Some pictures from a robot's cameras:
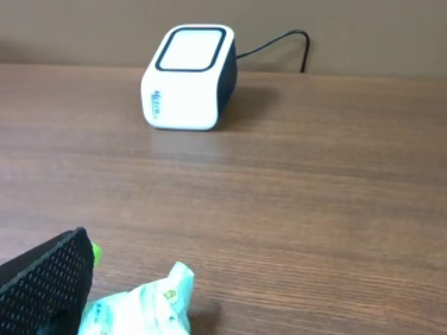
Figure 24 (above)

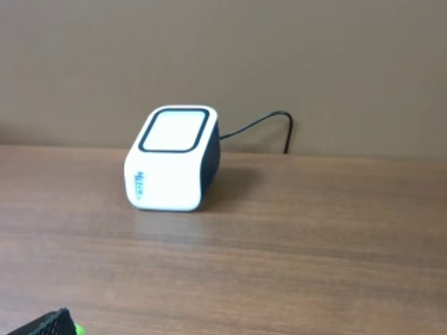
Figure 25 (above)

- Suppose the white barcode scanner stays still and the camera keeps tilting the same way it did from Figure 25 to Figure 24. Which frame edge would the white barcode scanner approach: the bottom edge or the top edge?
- the top edge
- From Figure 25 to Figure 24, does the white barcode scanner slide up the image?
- yes
